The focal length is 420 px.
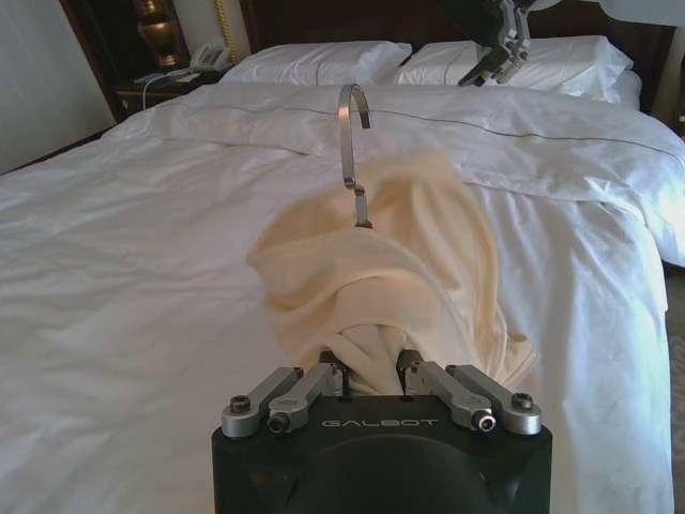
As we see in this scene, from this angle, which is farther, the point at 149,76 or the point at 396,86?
the point at 149,76

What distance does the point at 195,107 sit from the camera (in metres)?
1.529

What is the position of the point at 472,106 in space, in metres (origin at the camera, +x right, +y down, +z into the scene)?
(0.341, -0.416, 1.119)

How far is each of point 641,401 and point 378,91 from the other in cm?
110.4

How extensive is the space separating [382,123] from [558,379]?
828mm

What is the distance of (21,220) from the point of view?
3.565 ft

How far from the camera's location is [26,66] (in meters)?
2.930

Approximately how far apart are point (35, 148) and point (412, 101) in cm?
313.2

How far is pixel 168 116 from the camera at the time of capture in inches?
60.43

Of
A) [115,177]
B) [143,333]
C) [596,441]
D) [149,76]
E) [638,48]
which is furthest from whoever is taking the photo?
[149,76]

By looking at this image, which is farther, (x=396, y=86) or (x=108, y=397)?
(x=396, y=86)

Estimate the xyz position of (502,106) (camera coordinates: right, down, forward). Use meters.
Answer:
(0.409, -0.404, 1.086)

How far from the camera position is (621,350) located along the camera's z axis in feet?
1.829

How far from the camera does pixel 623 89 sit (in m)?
1.374

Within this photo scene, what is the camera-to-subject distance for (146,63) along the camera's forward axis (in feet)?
10.437

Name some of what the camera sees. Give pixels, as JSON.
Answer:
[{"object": "metal hook", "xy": [347, 137]}]

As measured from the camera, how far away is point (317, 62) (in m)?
1.795

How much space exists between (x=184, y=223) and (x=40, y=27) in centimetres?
310.5
